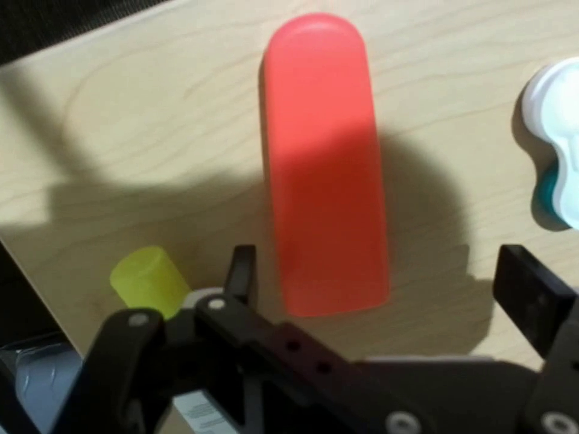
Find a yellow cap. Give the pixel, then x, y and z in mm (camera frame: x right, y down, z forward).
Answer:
(148, 281), at (-51, 23, 160)

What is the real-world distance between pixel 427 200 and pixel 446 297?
1.89 inches

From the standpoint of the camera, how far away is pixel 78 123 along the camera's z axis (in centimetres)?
16.0

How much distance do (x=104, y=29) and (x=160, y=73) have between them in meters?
0.022

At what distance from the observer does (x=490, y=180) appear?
176mm

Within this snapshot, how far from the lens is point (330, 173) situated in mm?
152

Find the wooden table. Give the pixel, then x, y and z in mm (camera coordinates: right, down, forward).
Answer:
(148, 108), at (-50, -39, 159)

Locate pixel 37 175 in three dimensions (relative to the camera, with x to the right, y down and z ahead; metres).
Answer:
(-0.093, -0.015, 0.165)

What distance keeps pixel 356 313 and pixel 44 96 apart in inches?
5.84

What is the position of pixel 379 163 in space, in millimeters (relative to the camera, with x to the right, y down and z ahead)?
(32, -19, 155)

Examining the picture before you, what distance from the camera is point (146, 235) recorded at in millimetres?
176

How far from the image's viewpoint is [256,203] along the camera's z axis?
174 millimetres

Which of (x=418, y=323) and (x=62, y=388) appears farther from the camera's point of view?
(x=62, y=388)

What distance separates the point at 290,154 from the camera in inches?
5.89

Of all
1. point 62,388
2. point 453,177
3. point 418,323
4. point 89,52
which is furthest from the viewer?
point 62,388

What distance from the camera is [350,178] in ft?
0.502

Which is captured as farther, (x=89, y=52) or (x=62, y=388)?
(x=62, y=388)

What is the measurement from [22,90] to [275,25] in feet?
0.297

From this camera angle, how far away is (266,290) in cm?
18.9
